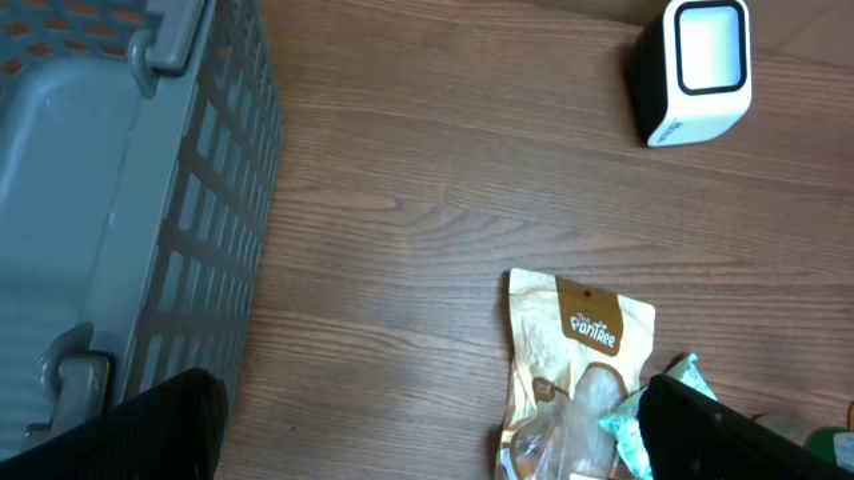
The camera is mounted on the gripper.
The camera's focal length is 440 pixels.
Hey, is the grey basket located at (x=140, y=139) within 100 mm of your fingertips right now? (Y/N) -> N.
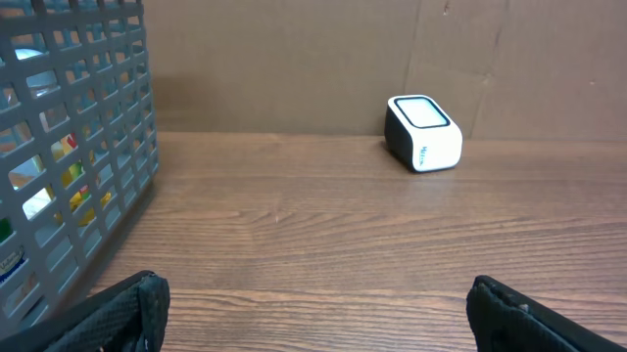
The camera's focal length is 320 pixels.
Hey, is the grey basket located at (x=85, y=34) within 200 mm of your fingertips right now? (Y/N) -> N.
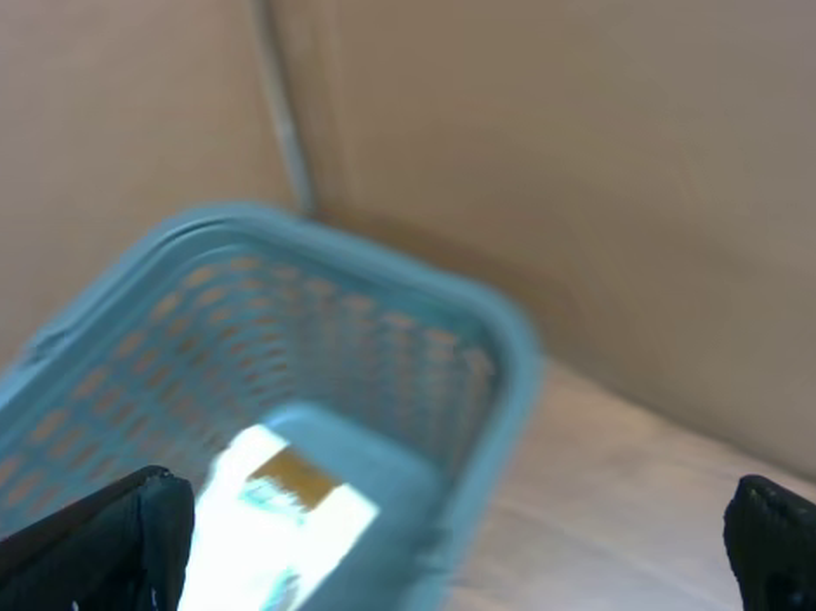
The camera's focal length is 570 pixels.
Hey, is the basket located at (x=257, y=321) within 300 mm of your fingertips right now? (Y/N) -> N.
